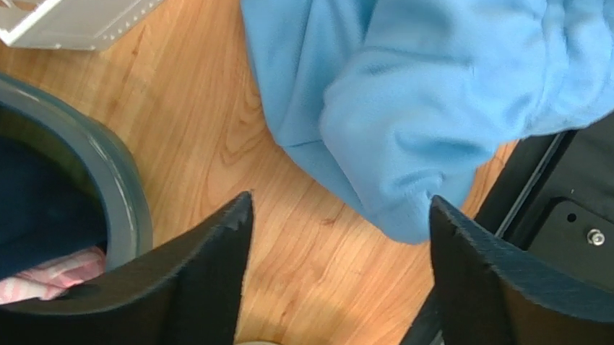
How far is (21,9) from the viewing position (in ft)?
0.823

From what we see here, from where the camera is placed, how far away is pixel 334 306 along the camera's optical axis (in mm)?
340

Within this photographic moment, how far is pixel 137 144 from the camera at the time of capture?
1.059 ft

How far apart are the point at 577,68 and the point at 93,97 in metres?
0.295

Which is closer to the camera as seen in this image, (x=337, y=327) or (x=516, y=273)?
(x=516, y=273)

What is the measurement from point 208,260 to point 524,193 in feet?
0.892

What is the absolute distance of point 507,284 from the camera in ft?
0.264

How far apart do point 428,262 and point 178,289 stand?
269 mm

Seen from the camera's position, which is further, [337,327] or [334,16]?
[337,327]

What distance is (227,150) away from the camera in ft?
1.046

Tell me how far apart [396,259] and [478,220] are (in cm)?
6.4

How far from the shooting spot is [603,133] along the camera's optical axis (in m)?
0.296

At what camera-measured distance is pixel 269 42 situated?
27.4 centimetres

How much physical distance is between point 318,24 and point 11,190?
0.586ft

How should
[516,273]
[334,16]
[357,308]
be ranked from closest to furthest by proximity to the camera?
[516,273] → [334,16] → [357,308]

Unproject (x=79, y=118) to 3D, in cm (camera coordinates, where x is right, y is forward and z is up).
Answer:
(-11.1, 23.8, 2.7)

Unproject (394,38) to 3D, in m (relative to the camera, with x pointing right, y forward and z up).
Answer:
(0.045, 0.235, 0.069)

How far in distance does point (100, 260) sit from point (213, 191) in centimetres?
9.1

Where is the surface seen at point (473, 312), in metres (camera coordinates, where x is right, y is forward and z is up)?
(0.035, 0.098, -0.030)

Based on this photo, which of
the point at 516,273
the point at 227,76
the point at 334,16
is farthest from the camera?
the point at 227,76

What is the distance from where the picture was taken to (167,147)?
1.054 feet

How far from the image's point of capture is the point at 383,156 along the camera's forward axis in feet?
0.728

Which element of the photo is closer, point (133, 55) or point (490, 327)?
point (490, 327)
